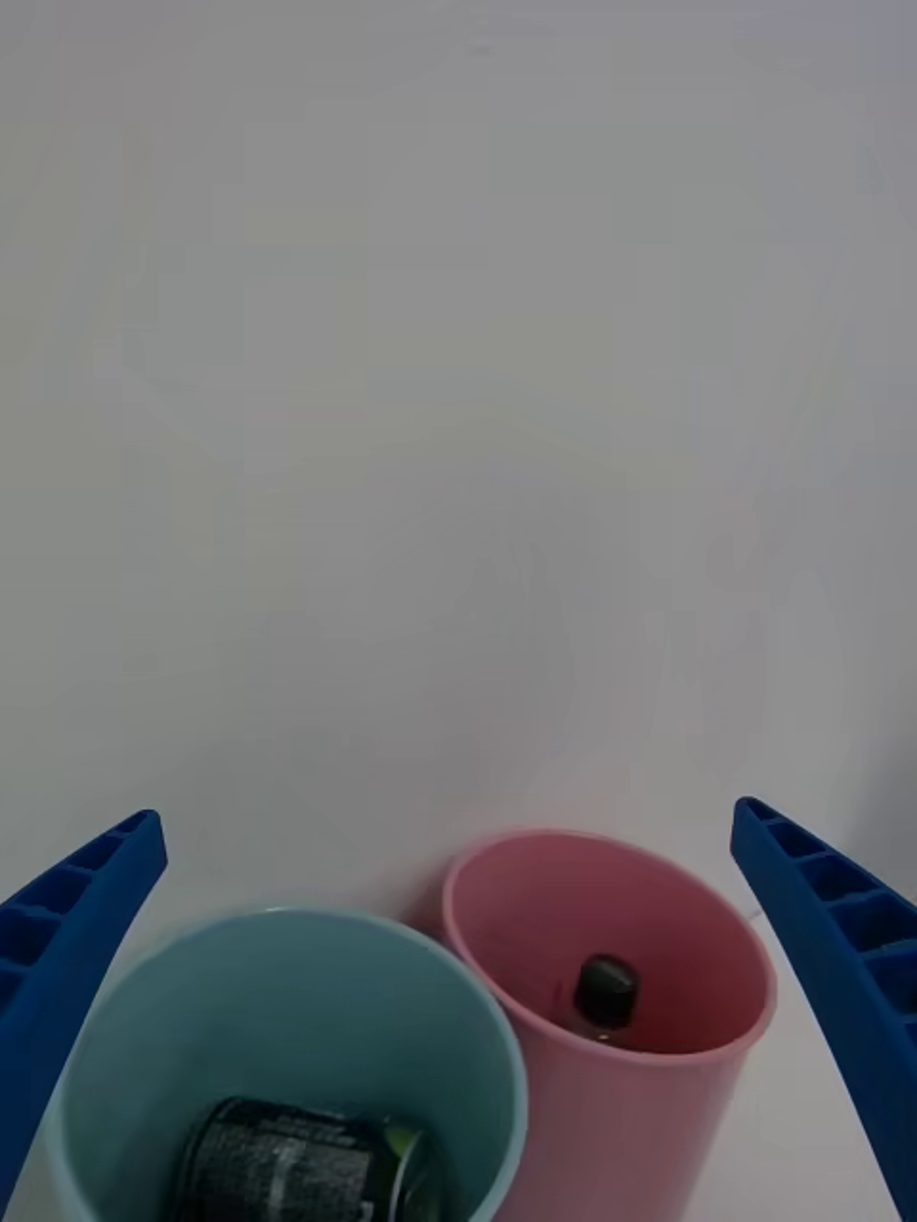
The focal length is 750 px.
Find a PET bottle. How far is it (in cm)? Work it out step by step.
Location: (608, 995)
Edge pixels: (574, 990), (635, 1005)
Size in pixels = √((635 − 574)² + (1005 − 990)²) = 63 px
Actual size ≈ 3.5 cm
Depth = focal length × actual size ÷ size in pixels = 750 × 3.5 ÷ 63 = 41.7 cm
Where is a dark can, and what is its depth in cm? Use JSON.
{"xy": [297, 1158], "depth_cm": 28.4}
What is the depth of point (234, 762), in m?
0.316
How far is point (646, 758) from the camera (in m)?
0.521
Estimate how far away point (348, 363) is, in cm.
30.6
